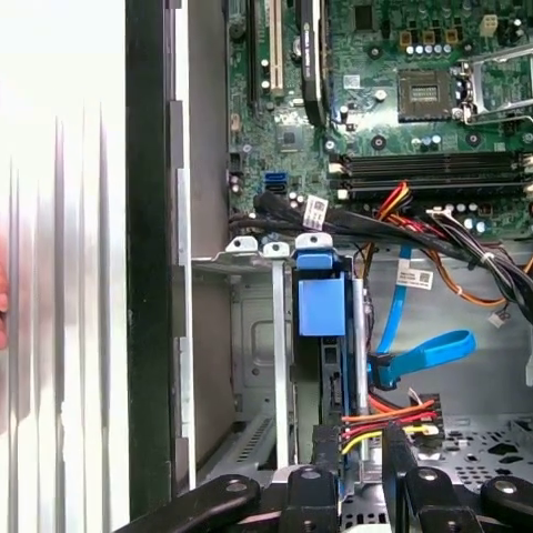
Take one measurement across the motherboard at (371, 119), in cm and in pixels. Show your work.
True size ≈ 23.2 cm
Edges: (229, 119), (524, 119)
Apparent size = 524 - 229 = 295 px
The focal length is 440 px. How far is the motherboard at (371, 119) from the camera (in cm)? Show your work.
Distance = focal length * true size / apparent size = 440 * 23.2 / 295 = 34.6 cm
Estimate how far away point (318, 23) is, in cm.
28.6
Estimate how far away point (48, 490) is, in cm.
36.4
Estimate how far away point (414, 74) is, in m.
0.351
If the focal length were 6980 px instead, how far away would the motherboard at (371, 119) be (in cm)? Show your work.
Distance = focal length * true size / apparent size = 6980 * 23.2 / 295 = 548.9 cm
